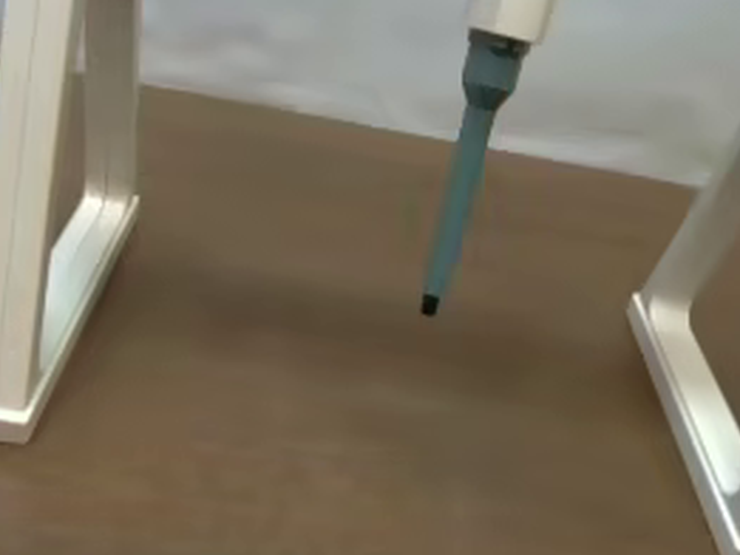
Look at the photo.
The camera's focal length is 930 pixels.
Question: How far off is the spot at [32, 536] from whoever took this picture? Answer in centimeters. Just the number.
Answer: 30.2

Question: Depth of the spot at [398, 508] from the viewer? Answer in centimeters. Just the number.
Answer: 34.7

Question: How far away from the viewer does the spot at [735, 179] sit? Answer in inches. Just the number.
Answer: 16.2

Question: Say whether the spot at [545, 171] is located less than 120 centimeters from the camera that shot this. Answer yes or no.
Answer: yes

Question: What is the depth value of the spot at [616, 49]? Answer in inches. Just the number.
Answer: 24.2

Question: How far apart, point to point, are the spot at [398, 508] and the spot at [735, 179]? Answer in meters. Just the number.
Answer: 0.210

